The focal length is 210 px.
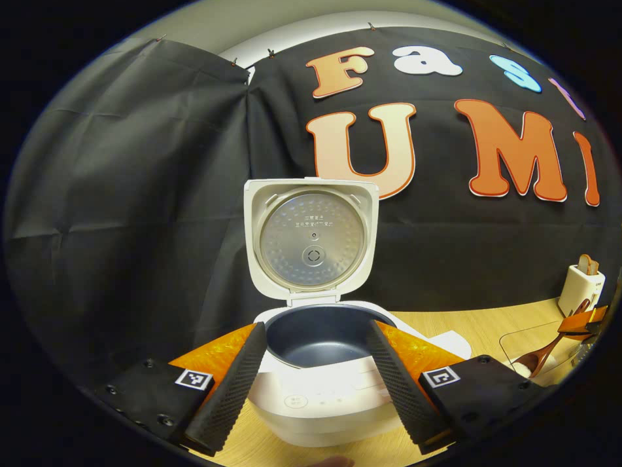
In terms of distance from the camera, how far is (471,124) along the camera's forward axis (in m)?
0.34

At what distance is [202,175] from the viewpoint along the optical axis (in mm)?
593

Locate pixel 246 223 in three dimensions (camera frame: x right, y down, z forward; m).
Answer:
(-0.103, -0.019, 0.321)

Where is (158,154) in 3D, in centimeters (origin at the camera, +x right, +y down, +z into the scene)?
(-44.6, -26.2, 45.3)

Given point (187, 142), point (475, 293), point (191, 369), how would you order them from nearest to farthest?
point (191, 369), point (475, 293), point (187, 142)

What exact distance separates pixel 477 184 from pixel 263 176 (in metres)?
0.68

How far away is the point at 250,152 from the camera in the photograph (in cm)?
74.0

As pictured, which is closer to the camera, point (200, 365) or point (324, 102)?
point (200, 365)

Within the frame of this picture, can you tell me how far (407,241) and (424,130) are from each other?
1.085 feet

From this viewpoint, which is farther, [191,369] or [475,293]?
[475,293]

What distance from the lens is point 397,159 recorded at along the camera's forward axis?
1.513 ft

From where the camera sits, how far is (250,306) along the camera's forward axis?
647 mm

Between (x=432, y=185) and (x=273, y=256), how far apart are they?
1.334ft

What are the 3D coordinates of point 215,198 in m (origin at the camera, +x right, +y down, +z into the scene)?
(-0.312, -0.129, 0.626)

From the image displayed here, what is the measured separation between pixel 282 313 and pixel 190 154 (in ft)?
1.98

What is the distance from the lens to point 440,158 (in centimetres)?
40.8

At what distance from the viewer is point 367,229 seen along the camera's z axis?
37.6 centimetres

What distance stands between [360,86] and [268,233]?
589 mm

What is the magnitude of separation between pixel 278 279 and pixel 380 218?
311 millimetres

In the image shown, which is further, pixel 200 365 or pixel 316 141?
pixel 316 141

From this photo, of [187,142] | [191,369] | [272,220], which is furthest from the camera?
[187,142]

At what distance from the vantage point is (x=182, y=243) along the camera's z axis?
52.4 cm

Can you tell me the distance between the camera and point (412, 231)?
1.571ft
